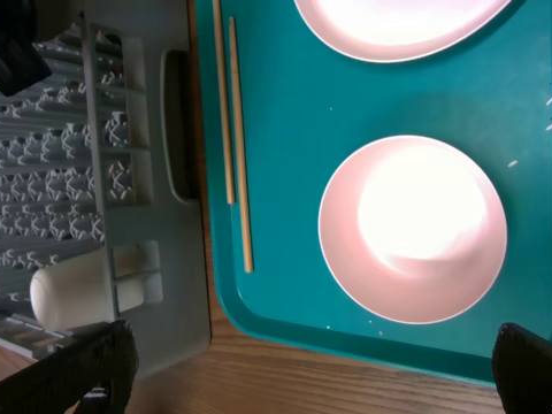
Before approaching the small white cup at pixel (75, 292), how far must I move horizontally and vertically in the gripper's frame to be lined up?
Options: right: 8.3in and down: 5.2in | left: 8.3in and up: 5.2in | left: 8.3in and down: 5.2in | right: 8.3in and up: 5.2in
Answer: left: 8.3in and down: 5.2in
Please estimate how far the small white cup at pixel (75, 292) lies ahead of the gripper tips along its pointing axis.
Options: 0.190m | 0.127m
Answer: 0.190m
